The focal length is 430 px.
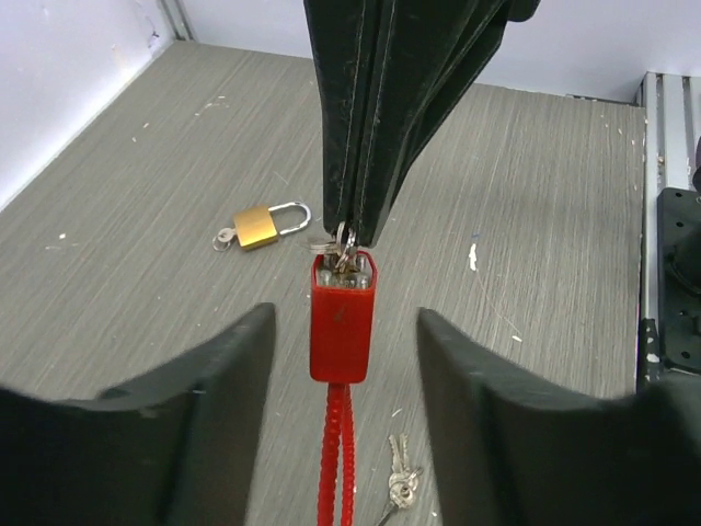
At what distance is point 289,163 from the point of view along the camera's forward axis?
52.3cm

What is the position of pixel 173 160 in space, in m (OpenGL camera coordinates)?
(-0.226, 0.133, -0.546)

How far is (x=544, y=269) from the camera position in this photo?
41.3cm

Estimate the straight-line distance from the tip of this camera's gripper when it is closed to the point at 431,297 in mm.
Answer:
269

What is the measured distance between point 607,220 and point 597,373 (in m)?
0.17

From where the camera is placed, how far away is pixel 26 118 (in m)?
0.55

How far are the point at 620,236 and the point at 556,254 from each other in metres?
0.07

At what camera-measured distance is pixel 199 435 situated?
0.07m

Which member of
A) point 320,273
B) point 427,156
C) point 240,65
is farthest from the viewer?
point 240,65

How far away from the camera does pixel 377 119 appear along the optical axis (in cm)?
10.0

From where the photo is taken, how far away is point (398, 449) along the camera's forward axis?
33.6 cm

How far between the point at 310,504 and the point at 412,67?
322 mm

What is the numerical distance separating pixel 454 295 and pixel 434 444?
313 mm

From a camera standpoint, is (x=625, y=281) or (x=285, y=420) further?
(x=625, y=281)

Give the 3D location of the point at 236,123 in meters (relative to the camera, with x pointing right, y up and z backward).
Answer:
(-0.154, 0.191, -0.576)

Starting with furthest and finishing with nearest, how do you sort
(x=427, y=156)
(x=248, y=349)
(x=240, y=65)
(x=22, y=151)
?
(x=240, y=65)
(x=22, y=151)
(x=427, y=156)
(x=248, y=349)

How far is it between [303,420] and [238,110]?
17.00 inches

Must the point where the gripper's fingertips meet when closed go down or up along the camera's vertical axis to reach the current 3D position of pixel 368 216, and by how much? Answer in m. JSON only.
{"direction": "up", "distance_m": 0.030}

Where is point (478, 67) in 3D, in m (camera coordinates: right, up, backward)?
(0.038, 0.059, -0.128)

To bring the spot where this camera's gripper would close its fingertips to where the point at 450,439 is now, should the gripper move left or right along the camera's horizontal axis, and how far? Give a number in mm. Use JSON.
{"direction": "right", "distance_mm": 23}

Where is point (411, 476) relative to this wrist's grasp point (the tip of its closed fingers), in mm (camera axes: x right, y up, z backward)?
(48, -143, -175)

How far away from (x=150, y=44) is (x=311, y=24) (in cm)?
75.8

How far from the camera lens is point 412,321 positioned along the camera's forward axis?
395mm

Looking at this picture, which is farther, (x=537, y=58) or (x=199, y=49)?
(x=199, y=49)

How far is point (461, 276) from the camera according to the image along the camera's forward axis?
416 millimetres

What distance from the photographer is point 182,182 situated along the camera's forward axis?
1.715 ft

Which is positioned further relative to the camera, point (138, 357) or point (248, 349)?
point (138, 357)
